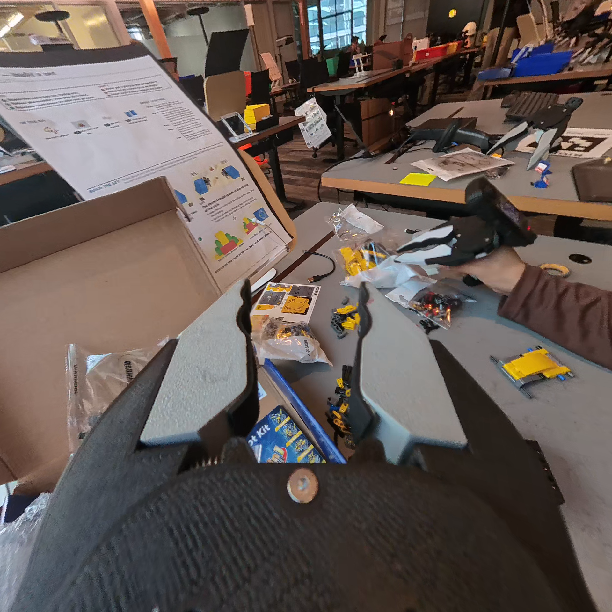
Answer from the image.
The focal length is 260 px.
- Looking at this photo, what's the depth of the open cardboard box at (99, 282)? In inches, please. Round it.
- 13 inches.
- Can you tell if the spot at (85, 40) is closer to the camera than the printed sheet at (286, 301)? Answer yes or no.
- No.
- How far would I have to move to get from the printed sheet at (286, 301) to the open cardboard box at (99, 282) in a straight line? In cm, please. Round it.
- 31 centimetres.
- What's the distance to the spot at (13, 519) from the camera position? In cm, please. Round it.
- 27 centimetres.
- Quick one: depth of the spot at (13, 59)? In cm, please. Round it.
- 37 centimetres.
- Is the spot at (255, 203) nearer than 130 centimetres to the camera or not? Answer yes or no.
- Yes.
